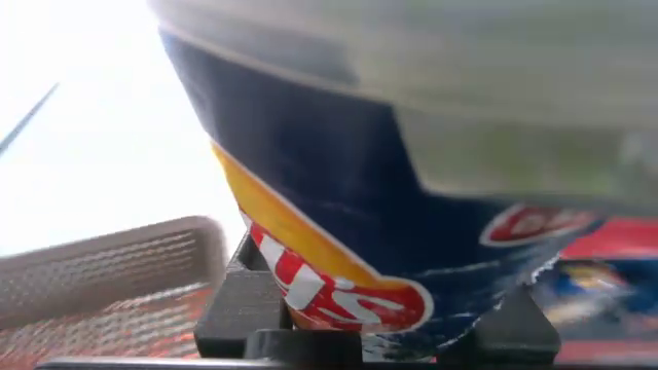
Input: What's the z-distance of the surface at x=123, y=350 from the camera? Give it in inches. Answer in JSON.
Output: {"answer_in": 13.9}
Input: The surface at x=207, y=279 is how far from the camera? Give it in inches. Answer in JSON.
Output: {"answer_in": 15.5}
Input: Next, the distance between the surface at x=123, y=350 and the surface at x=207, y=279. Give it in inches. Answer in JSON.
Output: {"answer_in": 4.3}
